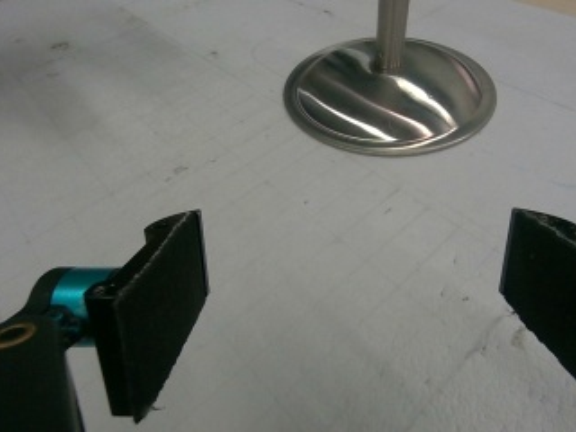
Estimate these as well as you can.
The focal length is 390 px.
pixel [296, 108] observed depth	26.7cm
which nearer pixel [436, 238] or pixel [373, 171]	Pixel [436, 238]
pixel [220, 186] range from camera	23.1cm
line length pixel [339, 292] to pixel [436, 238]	5.7cm
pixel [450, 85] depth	26.2cm
